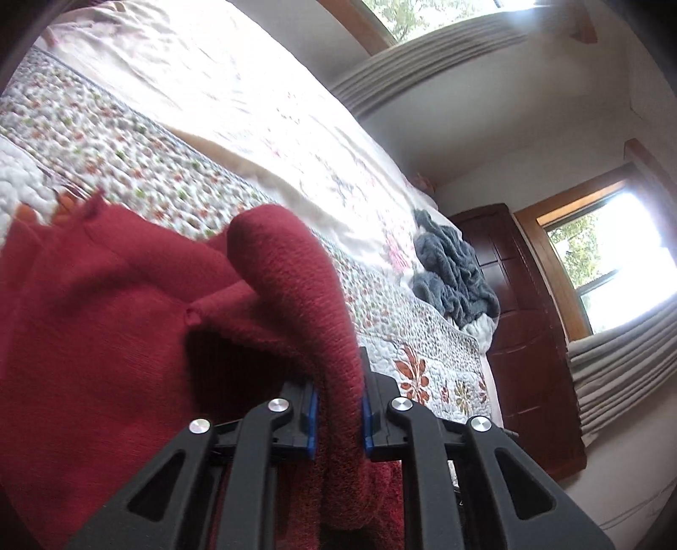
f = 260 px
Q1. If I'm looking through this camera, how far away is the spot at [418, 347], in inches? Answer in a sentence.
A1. The distance between the lens and the spot at [418, 347] is 23.7 inches.

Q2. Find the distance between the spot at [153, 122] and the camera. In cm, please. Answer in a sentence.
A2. The range from the camera to the spot at [153, 122] is 23.2 centimeters.

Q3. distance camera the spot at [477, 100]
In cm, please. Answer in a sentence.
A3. Relative to the camera, the spot at [477, 100] sits at a depth of 124.7 centimeters.

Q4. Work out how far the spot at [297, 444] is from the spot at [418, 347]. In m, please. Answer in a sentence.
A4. The distance from the spot at [297, 444] to the spot at [418, 347] is 0.582 meters.

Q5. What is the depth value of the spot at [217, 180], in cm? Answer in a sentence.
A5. The camera is separated from the spot at [217, 180] by 30.9 centimeters.

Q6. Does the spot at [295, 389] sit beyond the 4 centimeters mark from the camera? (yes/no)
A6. yes

